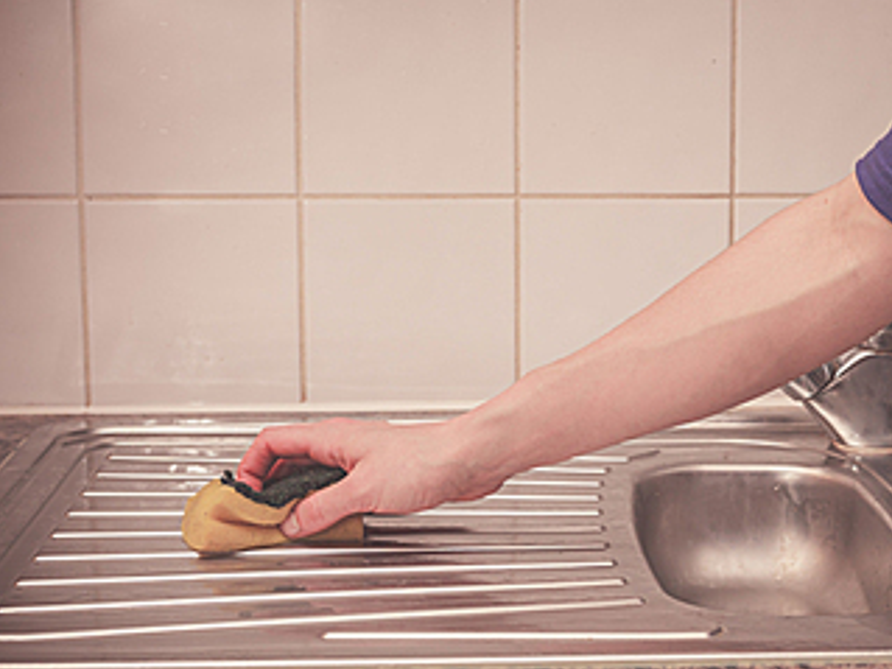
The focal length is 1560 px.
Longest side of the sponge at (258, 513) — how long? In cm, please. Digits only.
10.1

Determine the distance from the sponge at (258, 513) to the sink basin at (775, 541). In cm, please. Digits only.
36.2

